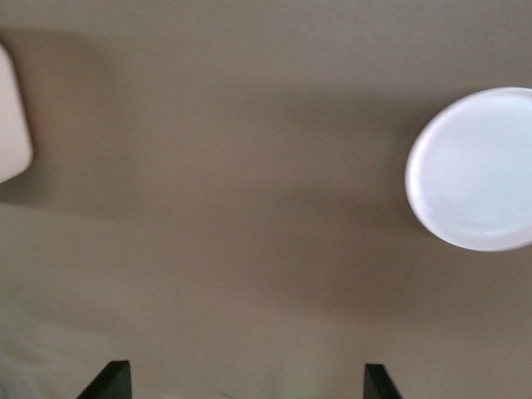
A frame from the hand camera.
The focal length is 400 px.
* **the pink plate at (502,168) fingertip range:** 403 millimetres
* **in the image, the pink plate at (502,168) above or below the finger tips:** above
